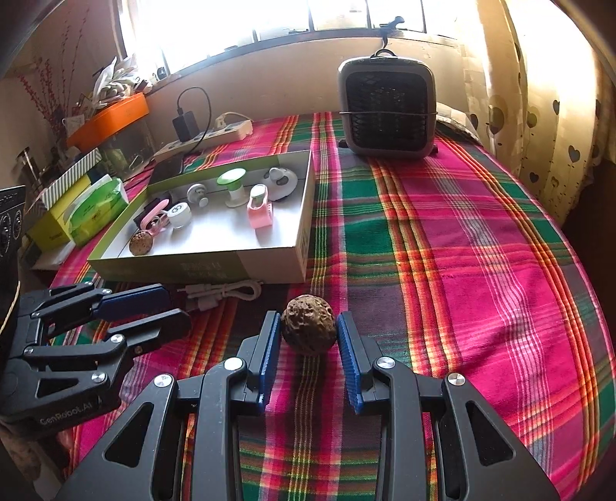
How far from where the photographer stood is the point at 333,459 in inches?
3.36

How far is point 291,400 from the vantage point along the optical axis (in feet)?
0.360

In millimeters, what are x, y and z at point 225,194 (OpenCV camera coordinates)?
(-99, -78, 268)

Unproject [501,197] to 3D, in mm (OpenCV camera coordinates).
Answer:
(224, -70, 196)

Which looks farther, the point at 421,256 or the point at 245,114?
the point at 245,114

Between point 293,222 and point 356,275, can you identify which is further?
point 293,222

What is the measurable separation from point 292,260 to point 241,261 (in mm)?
34

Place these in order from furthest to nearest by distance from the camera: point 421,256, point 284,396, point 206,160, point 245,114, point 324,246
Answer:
point 245,114 > point 206,160 > point 324,246 > point 421,256 > point 284,396

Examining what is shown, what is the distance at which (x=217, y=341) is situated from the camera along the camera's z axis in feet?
0.466

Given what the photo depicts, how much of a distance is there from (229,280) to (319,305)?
0.269 feet

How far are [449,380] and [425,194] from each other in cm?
19.7

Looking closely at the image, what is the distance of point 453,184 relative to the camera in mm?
221

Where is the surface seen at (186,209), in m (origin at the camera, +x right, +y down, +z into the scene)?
(-0.131, -0.054, 0.232)

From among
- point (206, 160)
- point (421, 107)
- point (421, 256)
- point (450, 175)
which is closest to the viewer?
point (421, 256)

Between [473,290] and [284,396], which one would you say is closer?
[284,396]

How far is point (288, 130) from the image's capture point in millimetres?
419

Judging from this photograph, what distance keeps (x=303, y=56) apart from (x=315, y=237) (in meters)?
0.515

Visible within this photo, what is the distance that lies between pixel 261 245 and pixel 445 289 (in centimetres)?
14.6

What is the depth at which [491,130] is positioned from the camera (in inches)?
10.74

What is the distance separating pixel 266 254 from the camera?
0.475 feet

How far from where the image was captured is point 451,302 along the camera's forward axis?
5.22 inches

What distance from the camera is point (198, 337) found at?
0.479 feet

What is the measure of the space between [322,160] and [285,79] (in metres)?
0.364
